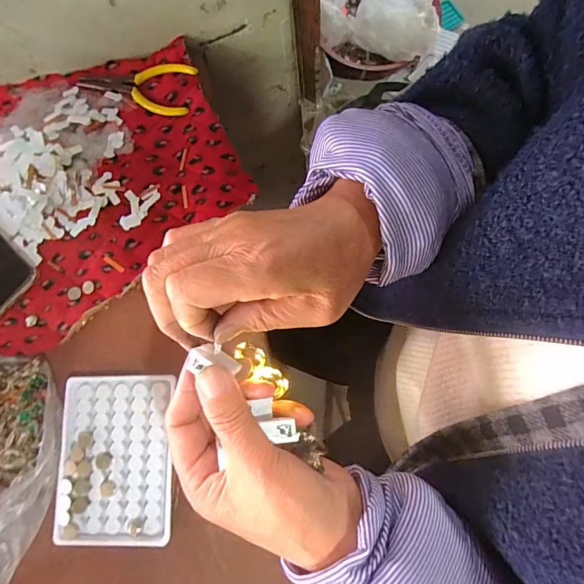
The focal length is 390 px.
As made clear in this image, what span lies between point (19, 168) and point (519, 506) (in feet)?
1.581

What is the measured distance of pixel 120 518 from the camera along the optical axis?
317 millimetres

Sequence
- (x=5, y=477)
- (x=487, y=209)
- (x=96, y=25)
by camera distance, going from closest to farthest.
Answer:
(x=487, y=209) → (x=5, y=477) → (x=96, y=25)

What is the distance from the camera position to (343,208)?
0.784ft

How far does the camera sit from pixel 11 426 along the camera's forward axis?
13.43 inches

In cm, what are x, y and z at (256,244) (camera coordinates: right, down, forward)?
(-1.8, -2.4, 20.1)

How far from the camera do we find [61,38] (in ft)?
1.250

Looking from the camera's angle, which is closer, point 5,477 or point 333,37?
point 5,477

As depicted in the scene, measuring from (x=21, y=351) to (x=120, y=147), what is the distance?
0.703 ft

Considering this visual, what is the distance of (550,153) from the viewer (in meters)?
0.201

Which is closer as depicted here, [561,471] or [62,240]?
[561,471]

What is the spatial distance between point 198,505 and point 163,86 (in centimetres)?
38.8

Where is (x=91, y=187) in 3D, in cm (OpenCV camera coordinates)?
(-19.7, -10.2, 38.5)

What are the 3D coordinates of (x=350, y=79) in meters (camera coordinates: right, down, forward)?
(0.184, -0.667, 1.231)

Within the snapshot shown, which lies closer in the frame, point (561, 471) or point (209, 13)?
point (561, 471)

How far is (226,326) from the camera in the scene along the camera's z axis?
0.729ft

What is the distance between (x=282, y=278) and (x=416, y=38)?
120.2 cm

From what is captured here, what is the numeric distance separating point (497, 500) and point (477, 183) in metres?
0.190

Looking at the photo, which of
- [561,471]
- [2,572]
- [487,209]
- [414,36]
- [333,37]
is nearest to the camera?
[561,471]

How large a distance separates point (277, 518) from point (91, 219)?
1.042 feet

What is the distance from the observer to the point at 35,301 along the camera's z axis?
0.364 meters

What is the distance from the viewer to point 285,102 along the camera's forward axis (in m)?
0.551

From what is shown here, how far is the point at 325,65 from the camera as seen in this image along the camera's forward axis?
3.883ft
